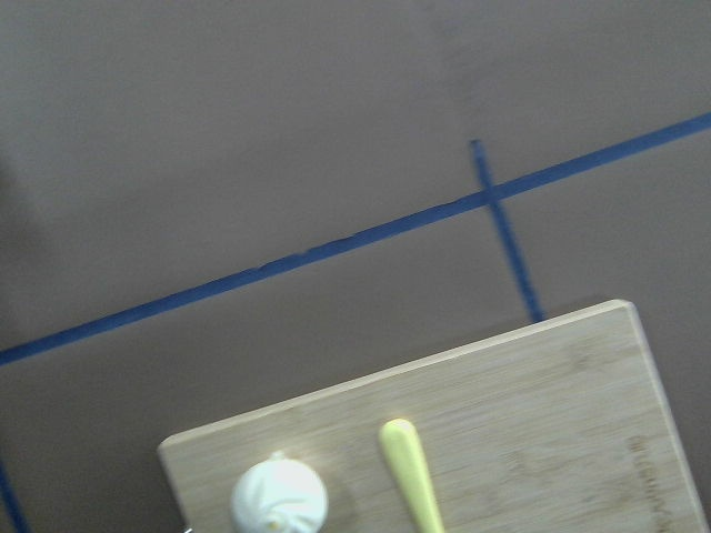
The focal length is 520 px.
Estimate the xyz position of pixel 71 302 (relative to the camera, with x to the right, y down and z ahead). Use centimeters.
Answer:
(-19.9, 2.3, 36.1)

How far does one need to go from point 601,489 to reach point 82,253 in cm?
38.3

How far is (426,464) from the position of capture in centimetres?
34.0

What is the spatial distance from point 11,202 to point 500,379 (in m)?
0.355

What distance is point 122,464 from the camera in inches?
14.40

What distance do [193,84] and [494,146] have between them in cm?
20.7

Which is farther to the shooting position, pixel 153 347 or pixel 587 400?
pixel 153 347

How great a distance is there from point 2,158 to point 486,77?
33.6 cm

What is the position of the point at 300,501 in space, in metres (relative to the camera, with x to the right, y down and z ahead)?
(-0.034, 0.142, 0.317)

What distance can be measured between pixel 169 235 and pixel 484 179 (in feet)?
0.715

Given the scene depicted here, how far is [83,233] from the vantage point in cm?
35.8

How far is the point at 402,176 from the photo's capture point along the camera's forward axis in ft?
1.141

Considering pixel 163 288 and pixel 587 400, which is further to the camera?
pixel 163 288

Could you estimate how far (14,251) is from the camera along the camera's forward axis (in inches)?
14.19

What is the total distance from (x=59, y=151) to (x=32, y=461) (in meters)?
0.221

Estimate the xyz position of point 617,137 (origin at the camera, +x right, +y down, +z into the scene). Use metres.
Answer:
(0.173, -0.088, 0.342)

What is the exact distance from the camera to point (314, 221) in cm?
35.2

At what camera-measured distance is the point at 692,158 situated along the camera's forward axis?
341 mm

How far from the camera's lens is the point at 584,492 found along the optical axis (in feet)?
1.104

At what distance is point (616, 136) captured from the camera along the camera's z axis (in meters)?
0.342
